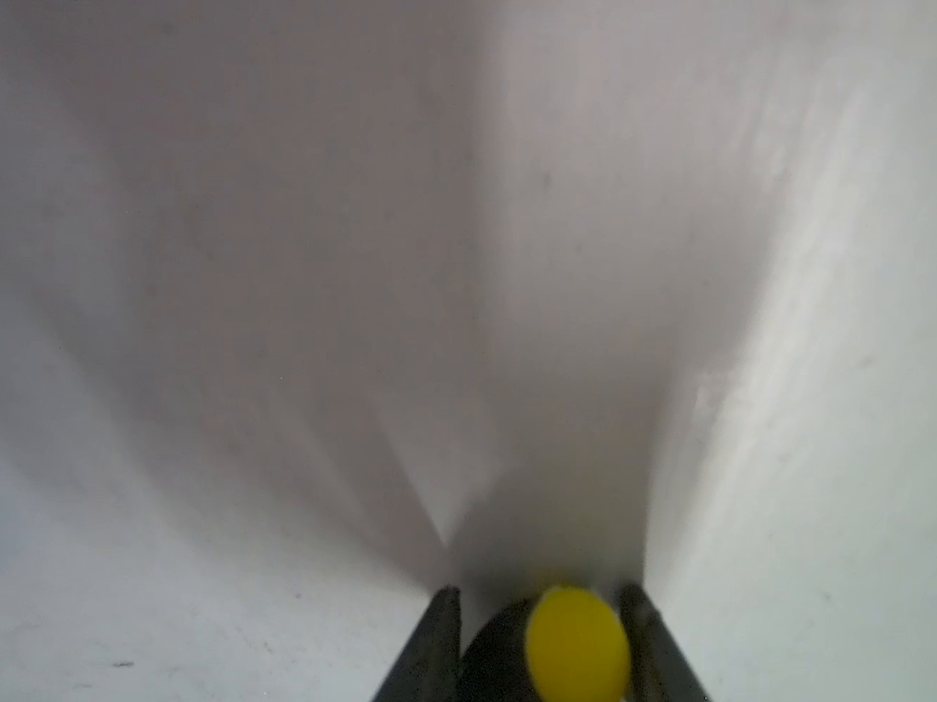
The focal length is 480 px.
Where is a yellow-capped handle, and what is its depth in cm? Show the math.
Location: (569, 664)
Edges: (459, 678), (628, 678)
Apparent size = 628 - 459 = 169 px
True size ≈ 2.9 cm
Depth = focal length · true size / apparent size = 480 · 2.9 / 169 = 8.2 cm
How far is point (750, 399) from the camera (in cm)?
6.5
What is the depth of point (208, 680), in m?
0.138
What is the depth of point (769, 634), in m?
0.098
